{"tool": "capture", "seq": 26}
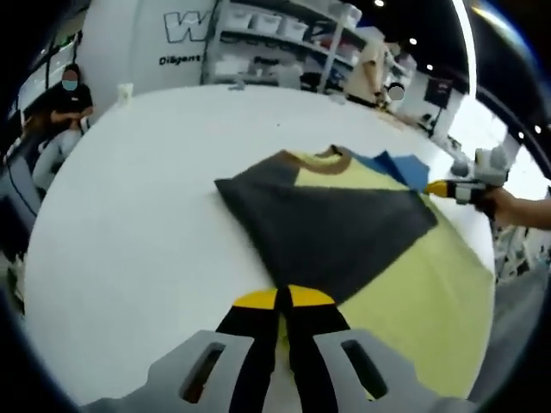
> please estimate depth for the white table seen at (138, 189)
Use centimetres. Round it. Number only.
17
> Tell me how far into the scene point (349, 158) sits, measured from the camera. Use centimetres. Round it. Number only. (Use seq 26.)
29
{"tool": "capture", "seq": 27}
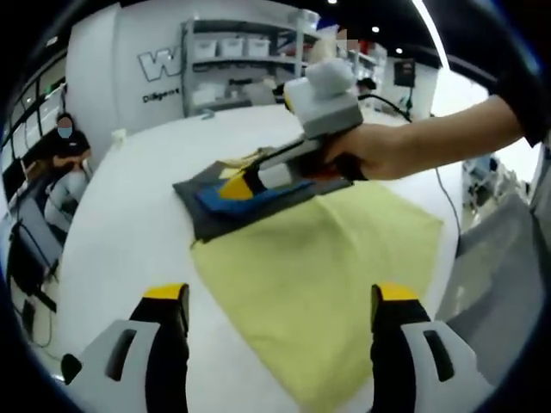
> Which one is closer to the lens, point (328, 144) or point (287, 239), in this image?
point (328, 144)
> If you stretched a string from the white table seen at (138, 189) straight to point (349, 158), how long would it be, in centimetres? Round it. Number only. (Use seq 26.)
31
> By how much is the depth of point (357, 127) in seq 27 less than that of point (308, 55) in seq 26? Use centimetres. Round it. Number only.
199
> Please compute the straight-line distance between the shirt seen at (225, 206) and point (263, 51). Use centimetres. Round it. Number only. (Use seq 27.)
243
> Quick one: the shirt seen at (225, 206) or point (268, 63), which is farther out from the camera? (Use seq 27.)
point (268, 63)
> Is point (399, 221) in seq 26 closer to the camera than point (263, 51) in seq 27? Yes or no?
Yes
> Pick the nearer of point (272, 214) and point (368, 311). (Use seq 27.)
point (368, 311)
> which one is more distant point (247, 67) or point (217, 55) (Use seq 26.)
point (247, 67)
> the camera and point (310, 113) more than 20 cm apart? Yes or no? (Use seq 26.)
Yes
